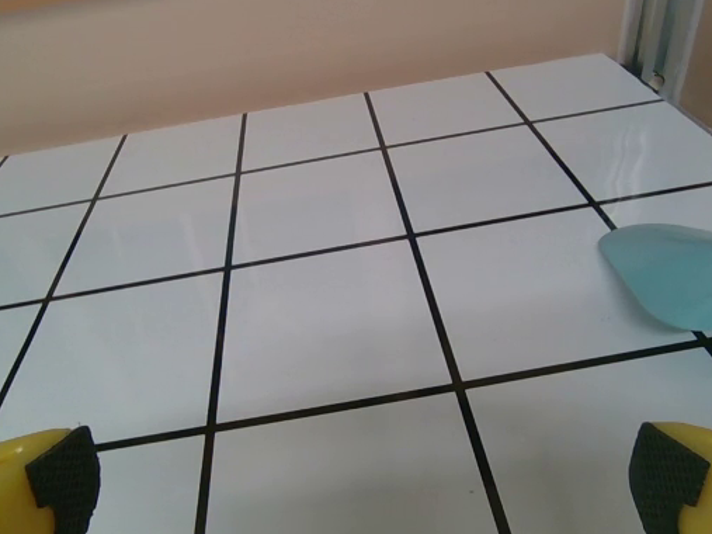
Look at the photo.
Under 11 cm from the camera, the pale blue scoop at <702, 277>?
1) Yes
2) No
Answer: 2) No
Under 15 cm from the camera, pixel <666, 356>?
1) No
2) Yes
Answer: 1) No
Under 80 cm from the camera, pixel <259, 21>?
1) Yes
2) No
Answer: 1) Yes
